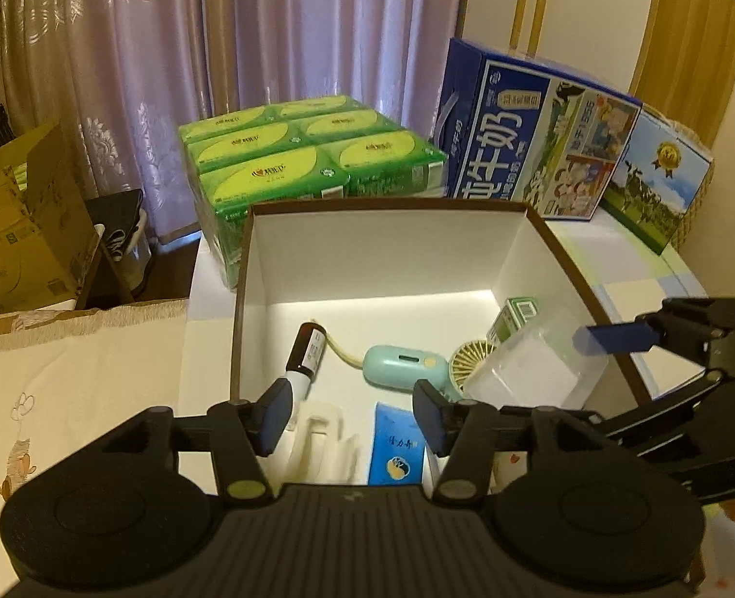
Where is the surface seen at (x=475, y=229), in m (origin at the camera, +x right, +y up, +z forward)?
(0.091, 0.059, 0.293)

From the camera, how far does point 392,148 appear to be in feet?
1.18

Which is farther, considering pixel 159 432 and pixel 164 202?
pixel 164 202

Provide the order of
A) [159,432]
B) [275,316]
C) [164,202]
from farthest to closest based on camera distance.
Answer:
[164,202]
[275,316]
[159,432]

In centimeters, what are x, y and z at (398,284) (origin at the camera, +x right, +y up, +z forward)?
(2.8, 1.3, 32.9)

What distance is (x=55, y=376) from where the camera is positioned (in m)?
0.48

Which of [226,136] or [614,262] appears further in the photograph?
[614,262]

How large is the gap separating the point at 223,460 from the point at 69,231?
0.85 meters

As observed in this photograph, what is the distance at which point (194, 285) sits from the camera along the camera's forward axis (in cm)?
32.9

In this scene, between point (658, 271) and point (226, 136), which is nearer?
point (226, 136)

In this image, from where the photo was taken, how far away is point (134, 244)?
104.3cm

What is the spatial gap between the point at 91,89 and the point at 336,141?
1.03 meters

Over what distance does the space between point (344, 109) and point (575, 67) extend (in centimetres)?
58.7

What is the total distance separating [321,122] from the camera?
384 millimetres

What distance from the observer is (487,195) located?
0.41 m

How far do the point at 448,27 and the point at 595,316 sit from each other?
120.3cm

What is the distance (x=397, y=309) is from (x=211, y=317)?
0.559 feet

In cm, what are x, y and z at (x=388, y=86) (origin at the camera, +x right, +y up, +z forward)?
(7.6, 72.9, 109.4)

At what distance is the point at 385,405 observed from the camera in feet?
0.88

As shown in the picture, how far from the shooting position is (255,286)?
0.24m

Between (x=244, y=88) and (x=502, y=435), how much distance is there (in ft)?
3.78

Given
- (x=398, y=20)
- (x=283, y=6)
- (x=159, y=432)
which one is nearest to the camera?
(x=159, y=432)

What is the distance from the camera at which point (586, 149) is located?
0.38 m
